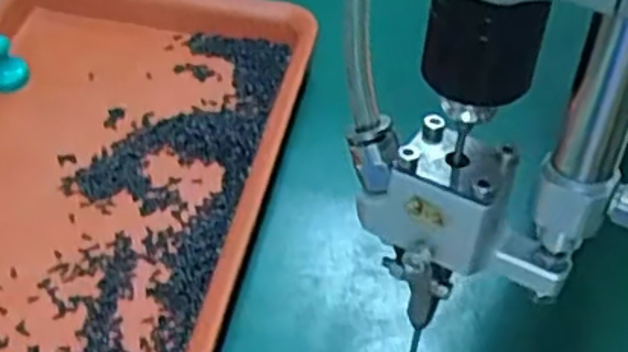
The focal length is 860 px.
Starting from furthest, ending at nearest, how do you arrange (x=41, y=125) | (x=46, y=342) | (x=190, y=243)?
(x=41, y=125), (x=190, y=243), (x=46, y=342)

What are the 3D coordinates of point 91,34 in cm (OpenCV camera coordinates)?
(-10.9, -7.0, 41.6)

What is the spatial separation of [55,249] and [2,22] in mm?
137

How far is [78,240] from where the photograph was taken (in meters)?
0.327

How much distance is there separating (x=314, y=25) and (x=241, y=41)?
37 mm

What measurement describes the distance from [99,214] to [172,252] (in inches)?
1.41

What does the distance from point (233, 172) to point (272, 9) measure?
95 mm

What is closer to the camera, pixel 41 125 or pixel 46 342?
pixel 46 342

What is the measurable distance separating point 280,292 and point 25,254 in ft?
0.323

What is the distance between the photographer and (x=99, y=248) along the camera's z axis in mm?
325

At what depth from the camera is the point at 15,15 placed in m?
0.409

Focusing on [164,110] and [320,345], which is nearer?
[320,345]

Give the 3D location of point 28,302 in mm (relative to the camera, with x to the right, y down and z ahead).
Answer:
(-103, 46, 307)

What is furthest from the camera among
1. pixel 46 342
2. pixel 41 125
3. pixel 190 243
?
pixel 41 125

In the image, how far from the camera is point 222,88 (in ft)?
1.289

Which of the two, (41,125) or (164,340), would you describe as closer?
(164,340)

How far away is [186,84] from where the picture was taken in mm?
393

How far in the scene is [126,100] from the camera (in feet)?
1.251

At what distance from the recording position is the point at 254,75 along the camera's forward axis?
39.5cm

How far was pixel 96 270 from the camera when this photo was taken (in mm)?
318

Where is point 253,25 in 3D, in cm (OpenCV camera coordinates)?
(-2.9, -7.2, 41.0)

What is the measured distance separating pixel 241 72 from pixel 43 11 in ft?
0.357

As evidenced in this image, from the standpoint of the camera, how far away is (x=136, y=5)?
41.6cm
